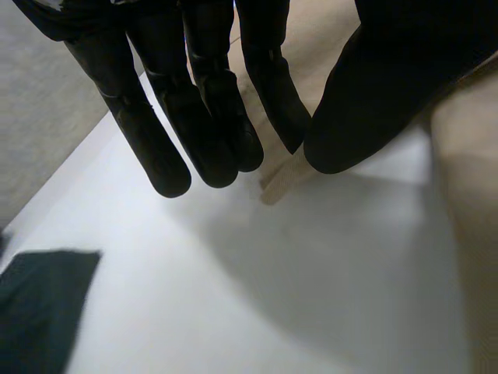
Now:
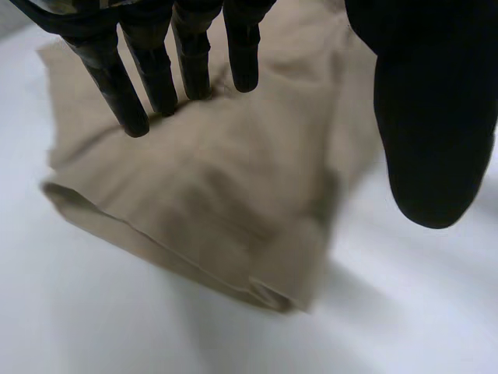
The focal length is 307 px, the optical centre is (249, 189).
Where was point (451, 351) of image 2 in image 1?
out of view
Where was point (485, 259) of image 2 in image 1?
out of view
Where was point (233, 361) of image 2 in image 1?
out of view
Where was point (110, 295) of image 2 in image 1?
out of view
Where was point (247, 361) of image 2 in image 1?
out of view
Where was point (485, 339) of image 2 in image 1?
out of view
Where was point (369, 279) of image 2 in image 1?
out of view
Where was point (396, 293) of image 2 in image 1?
out of view
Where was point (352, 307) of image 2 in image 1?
out of view
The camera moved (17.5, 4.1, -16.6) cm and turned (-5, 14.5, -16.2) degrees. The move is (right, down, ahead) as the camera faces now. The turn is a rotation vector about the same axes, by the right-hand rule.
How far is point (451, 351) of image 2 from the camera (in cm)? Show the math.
Same point in image 1: out of view, so can't triangulate
Depth ≈ 19.1 cm
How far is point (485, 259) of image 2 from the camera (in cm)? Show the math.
Same point in image 1: out of view, so can't triangulate
Depth ≈ 22.3 cm
